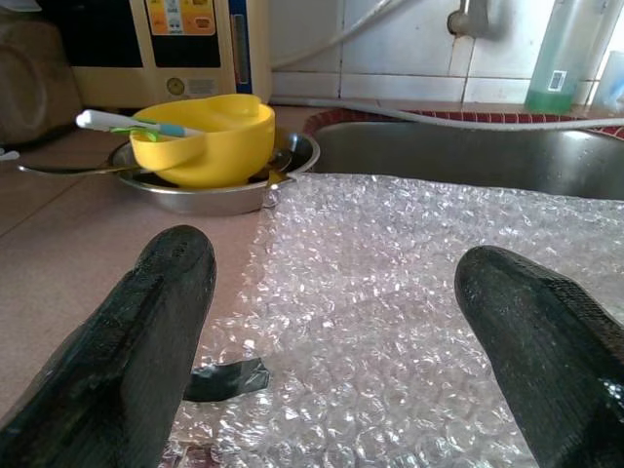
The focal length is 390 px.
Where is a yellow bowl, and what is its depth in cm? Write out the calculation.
Location: (219, 158)
Edge pixels: (134, 152), (274, 134)
Span in pixels = √((274 - 134)² + (152 - 134)²) = 141 px
Real span ≈ 10.1 cm
Depth = focal length · real span / span in pixels = 390 · 10.1 / 141 = 27.9 cm
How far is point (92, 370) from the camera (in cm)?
5.6
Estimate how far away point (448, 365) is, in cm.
14.9
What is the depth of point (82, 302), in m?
0.203
